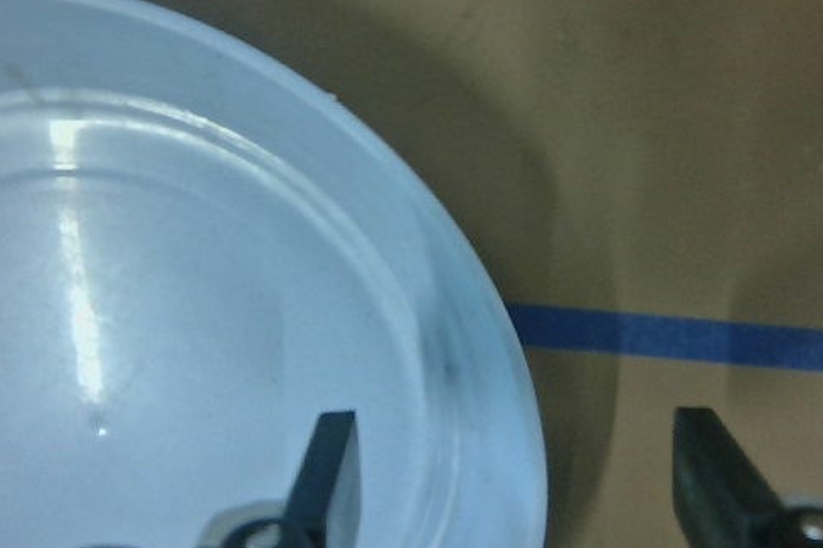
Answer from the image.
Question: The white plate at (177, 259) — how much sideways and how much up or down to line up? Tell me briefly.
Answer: You'd go 7.0 cm to the left and 3.9 cm up.

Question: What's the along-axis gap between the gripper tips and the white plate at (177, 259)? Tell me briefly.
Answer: Approximately 0.7 cm.

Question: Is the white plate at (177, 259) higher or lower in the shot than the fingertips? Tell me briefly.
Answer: In the shot, the white plate at (177, 259) appears higher than the fingertips.

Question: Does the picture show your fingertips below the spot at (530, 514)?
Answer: No.

